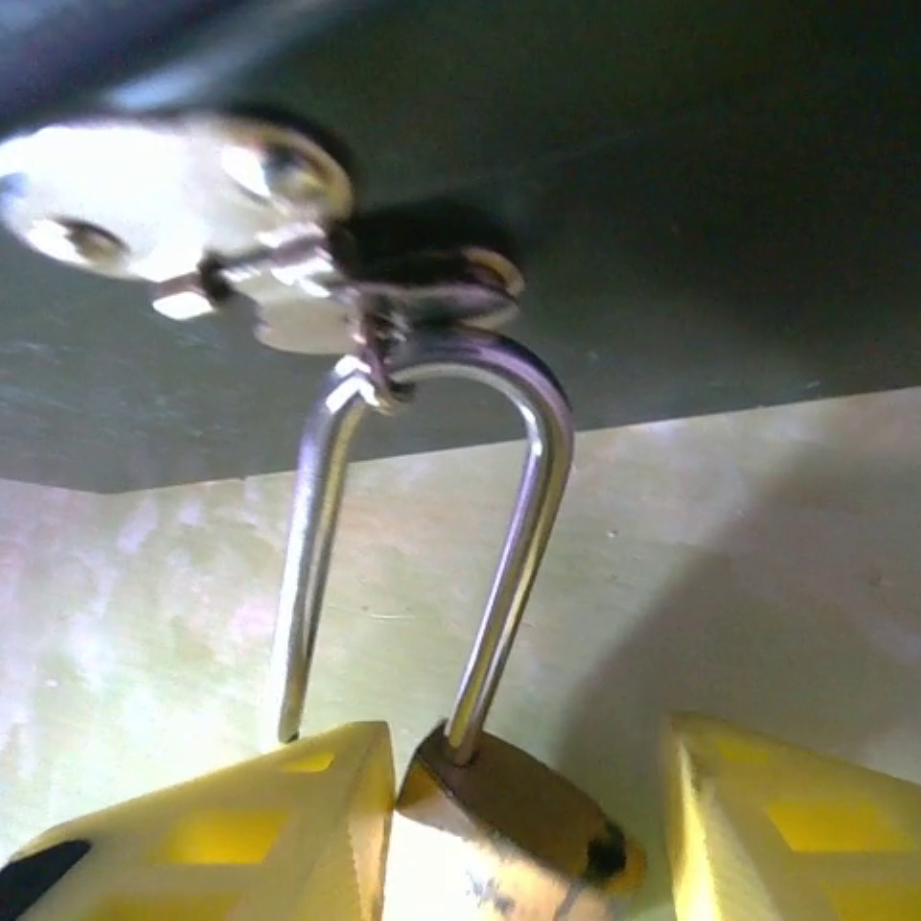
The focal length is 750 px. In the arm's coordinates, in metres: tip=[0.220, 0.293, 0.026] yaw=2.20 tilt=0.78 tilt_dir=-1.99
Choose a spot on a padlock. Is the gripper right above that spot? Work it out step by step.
Padlock: at (503, 829)
Going straight down, the gripper lands at: (526, 754)
Offset right in the image ≈ 0.001 m
Offset up in the image ≈ -0.007 m
Image right, in the arm's axes = (cos(yaw), sin(yaw)) = (cos(2.20), sin(2.20)) = (-0.589, 0.808)
Image up, in the arm's axes = (-sin(yaw), cos(yaw)) = (-0.808, -0.589)
Move = offset right × image right + offset up × image up = 0.001 × (-0.589, 0.808) + (-0.007) × (-0.808, -0.589) = (0.005, 0.005) m
Goal = tip + move = (0.220, 0.293) + (0.005, 0.005) = (0.225, 0.298) m
Length of the move = √(0.005² + 0.005²) = 0.007 m
Lined up (within 0.02 m)? 0.007 < 0.02, so yes
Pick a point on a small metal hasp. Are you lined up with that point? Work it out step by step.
Small metal hasp: at (200, 212)
Going straight down, the gripper lands at: (526, 754)
Offset right in the image ≈ 0.006 m (measured parallel to the ground, though from here the point appears left of the landing spot)
Offset up in the image ≈ 0.042 m
Image right, in the arm's axes = (cos(yaw), sin(yaw)) = (cos(2.20), sin(2.20)) = (-0.589, 0.808)
Image up, in the arm's axes = (-sin(yaw), cos(yaw)) = (-0.808, -0.589)
Move = offset right × image right + offset up × image up = 0.006 × (-0.589, 0.808) + 0.042 × (-0.808, -0.589) = (-0.037, -0.020) m
Goal = tip + move = (0.220, 0.293) + (-0.037, -0.020) = (0.183, 0.273) m
Length of the move = √((-0.037)² + (-0.020)²) = 0.042 m
Lined up (within 0.02 m)? 0.042 ≥ 0.02, so no
